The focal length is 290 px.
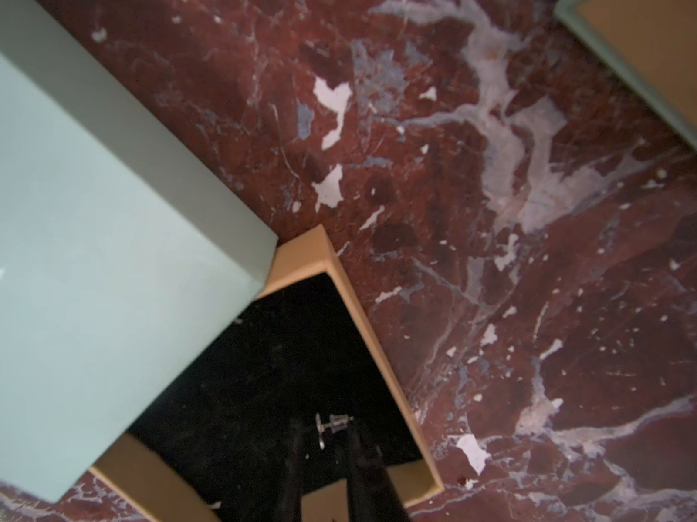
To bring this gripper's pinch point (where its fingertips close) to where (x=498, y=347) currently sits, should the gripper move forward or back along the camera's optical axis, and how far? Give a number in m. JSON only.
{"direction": "forward", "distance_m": 0.029}

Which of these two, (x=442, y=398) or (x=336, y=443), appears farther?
(x=442, y=398)

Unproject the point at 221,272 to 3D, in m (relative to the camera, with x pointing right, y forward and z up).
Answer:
(-0.027, 0.060, -0.002)

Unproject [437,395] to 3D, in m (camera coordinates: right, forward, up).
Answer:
(0.037, 0.128, -0.053)

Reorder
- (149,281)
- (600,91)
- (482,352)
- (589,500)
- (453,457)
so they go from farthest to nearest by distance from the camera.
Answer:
1. (589,500)
2. (453,457)
3. (482,352)
4. (600,91)
5. (149,281)

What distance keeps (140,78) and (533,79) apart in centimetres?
11.1

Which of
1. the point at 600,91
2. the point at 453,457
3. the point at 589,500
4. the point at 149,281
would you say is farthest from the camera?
the point at 589,500

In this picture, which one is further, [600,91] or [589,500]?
[589,500]

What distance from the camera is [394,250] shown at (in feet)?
0.337

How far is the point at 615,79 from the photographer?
0.093 metres

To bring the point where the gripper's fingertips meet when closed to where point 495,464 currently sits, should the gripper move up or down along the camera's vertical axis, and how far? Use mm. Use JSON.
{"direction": "down", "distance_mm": 41}

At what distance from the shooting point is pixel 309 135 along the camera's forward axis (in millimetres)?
86

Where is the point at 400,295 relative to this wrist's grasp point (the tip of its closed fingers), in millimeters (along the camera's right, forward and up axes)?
(26, 14, 39)

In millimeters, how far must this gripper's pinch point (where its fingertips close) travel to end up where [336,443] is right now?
13

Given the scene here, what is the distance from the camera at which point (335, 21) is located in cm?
7.8

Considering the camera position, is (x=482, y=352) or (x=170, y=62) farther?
(x=482, y=352)

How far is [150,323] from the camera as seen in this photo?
62 mm

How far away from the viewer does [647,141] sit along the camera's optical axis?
101 millimetres

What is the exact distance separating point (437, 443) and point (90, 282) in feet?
0.475

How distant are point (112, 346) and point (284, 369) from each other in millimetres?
45

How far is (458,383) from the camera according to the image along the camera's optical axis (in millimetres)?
127

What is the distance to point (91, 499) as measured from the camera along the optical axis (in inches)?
4.96

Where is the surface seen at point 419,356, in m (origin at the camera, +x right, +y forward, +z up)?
(0.027, 0.120, -0.035)

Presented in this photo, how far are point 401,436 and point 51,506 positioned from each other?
0.547 ft

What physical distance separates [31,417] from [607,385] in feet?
0.670

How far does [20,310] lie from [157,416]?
50mm

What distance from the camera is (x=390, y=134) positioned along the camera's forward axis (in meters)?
0.090
